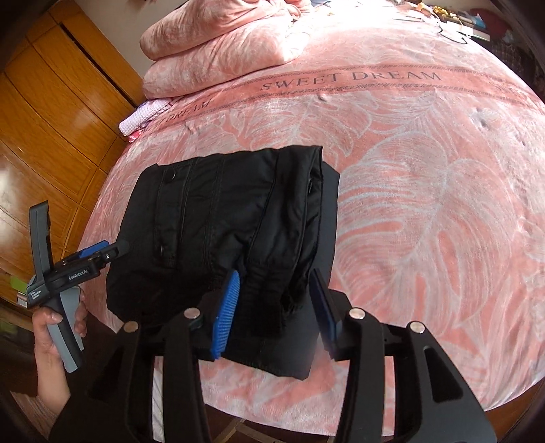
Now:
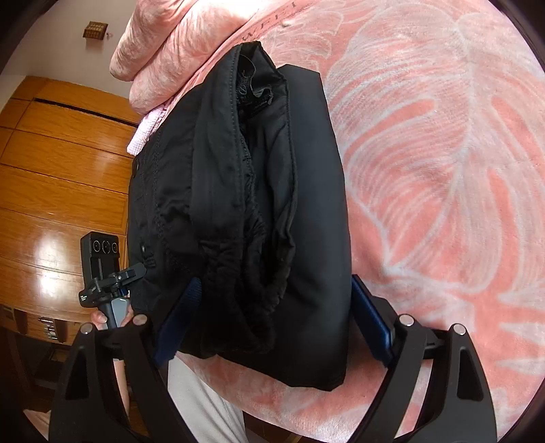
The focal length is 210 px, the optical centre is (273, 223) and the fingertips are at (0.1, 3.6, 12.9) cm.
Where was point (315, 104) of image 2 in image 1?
[332, 201]
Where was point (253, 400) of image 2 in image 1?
[228, 393]
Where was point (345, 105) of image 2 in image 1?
[347, 204]
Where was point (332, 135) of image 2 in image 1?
[335, 225]
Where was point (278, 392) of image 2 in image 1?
[254, 385]
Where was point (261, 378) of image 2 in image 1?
[240, 374]
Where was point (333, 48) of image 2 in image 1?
[353, 150]
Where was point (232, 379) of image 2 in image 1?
[208, 375]
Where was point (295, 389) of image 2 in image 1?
[270, 383]
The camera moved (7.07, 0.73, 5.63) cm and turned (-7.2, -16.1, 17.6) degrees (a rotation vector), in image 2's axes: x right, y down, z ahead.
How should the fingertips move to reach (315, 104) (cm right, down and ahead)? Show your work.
In image 1: (332, 201)
Lens distortion: large, but it mostly cancels out here
Without the rotation = (332, 201) rotated by (7.2, 16.1, -17.6) degrees = (389, 140)
Parallax in x = 389 - 315 = 74 px
Pixels from centre = 389 - 273 = 116 px
Depth = (focal length * move right - pixels from centre * move ahead) / parallax = (210 * 7.07 - 116 * 5.63) / 74 = (1484.7 - 653.08) / 74 = 831.62 / 74 = 11.2 cm
Right of the camera ≈ 2.6 cm
Down from the camera ≈ -7.3 cm
Offset = (right, down, depth) - fingertips = (2.6, -7.3, 11.2) - (0.1, 3.6, 12.9) = (2.5, -10.9, -1.7) cm
Between the fingers? no
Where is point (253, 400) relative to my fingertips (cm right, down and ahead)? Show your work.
In image 1: (228, 393)
Lens distortion: too large to triangulate
Depth ≈ 13.0 cm
Right of the camera ≈ -1.7 cm
Down from the camera ≈ 15.1 cm
Offset = (right, down, depth) - fingertips = (-1.7, 15.1, 13.0) - (0.1, 3.6, 12.9) = (-1.8, 11.5, 0.1) cm
Between the fingers? no
